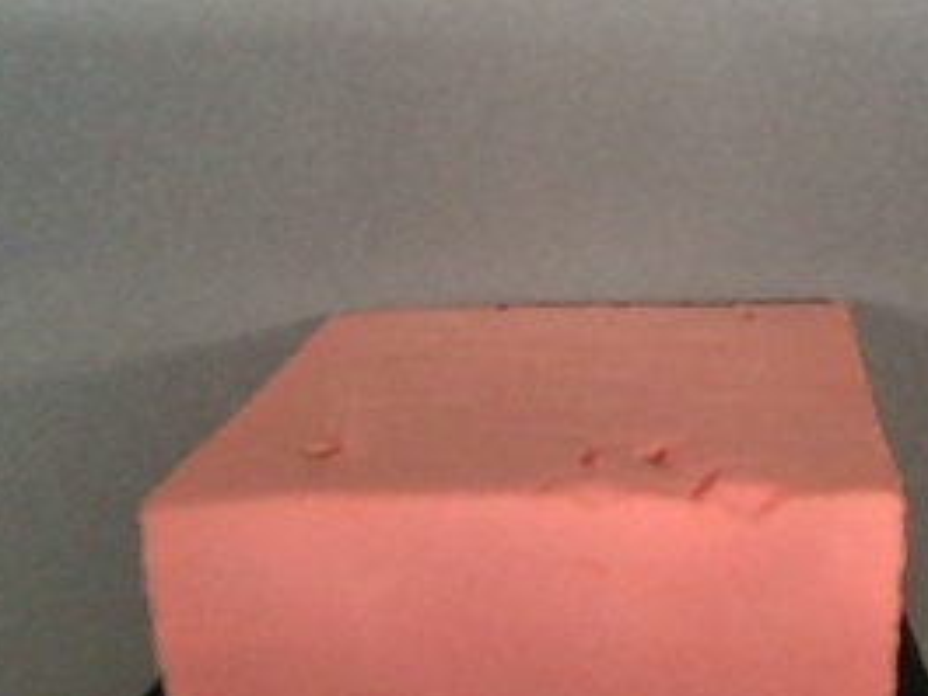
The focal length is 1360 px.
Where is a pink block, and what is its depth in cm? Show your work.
Pixel: (527, 585)
Edge pixels: (159, 638), (894, 638)
Size in the image = 894 - 159 = 735 px
Physical size ≈ 6.0 cm
Distance = focal length × physical size / size in the image = 1360 × 6.0 / 735 = 11.1 cm
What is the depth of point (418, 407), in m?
0.128
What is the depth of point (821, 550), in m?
0.108
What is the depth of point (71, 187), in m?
0.158
